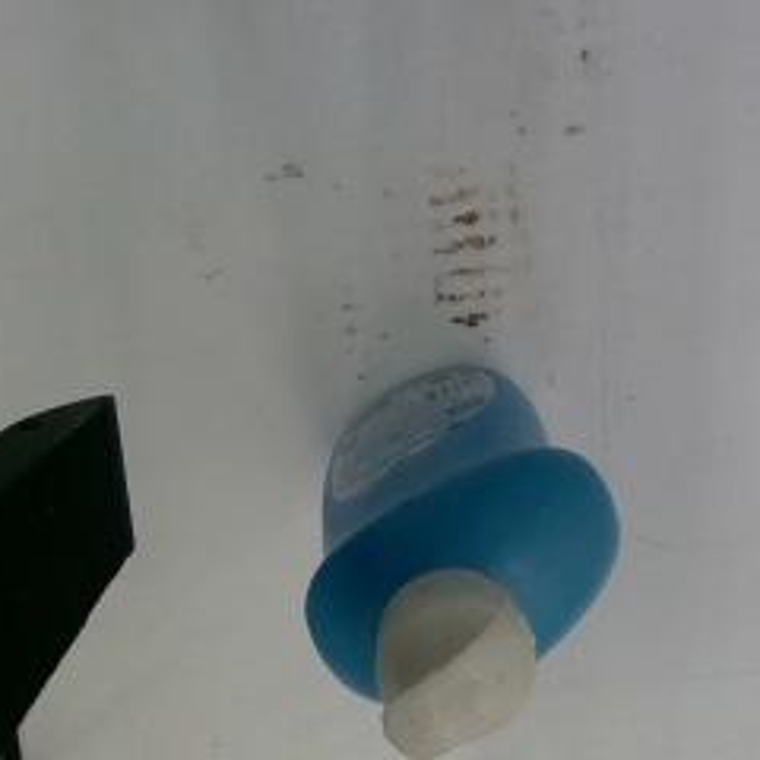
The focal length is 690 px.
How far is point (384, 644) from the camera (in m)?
0.144
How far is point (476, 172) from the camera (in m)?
0.305
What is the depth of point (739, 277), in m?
0.315
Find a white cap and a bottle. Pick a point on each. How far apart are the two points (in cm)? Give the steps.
White cap: pixel (454, 634), depth: about 13.7 cm
Bottle: pixel (467, 514), depth: about 16.5 cm
Gap in the image plane: about 1.9 cm
Depth gap = 16.5 - 13.7 = 2.8 cm
Distance = sqrt(gap in the image plane^2 + depth gap^2) = sqrt(1.9^2 + 2.8^2) = 3.4 cm
